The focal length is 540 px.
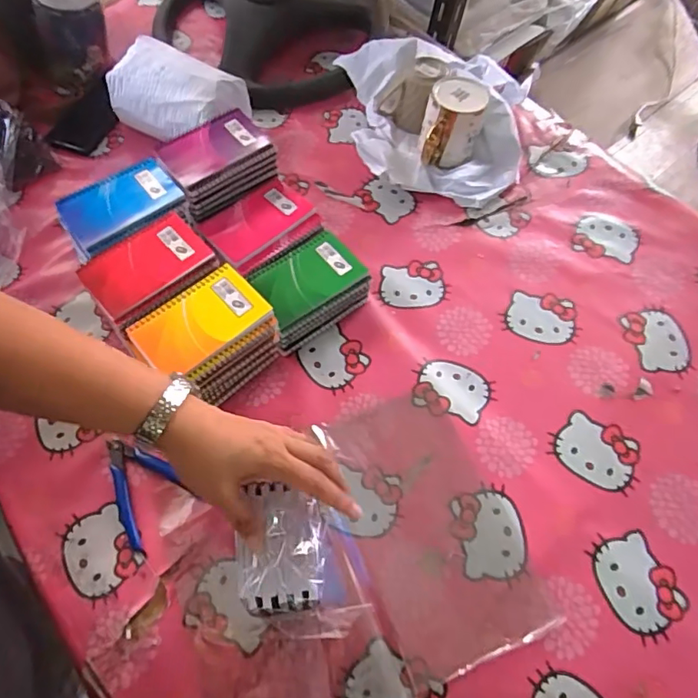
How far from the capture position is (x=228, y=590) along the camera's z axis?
0.521 m

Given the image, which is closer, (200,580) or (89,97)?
(200,580)

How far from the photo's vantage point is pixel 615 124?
131.8 centimetres

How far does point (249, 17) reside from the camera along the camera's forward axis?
864 mm

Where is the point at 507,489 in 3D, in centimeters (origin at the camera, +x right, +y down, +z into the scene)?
(15.9, 14.3, 58.6)

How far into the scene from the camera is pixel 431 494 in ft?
1.898

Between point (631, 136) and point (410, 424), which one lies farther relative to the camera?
point (631, 136)

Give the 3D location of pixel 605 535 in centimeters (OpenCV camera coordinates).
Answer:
(24.7, 18.2, 57.2)

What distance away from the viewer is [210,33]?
35.58 inches

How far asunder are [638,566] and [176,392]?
47.1 centimetres

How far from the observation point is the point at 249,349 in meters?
0.563

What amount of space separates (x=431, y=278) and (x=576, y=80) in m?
0.926

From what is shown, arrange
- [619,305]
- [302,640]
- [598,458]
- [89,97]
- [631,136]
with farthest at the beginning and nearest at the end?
1. [631,136]
2. [89,97]
3. [619,305]
4. [598,458]
5. [302,640]

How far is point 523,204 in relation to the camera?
2.521 ft

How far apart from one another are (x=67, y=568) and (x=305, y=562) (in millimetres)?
266

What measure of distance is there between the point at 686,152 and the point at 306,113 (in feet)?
3.202

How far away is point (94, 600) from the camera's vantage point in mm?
500

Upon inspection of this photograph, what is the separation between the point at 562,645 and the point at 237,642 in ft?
0.968

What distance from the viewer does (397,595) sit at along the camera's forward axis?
532 millimetres

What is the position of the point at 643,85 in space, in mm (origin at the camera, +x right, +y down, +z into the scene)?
(699, -636, 1347)

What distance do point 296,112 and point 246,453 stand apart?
2.056 feet

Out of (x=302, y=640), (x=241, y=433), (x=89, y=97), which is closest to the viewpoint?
(x=241, y=433)

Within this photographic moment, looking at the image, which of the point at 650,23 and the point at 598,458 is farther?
the point at 650,23
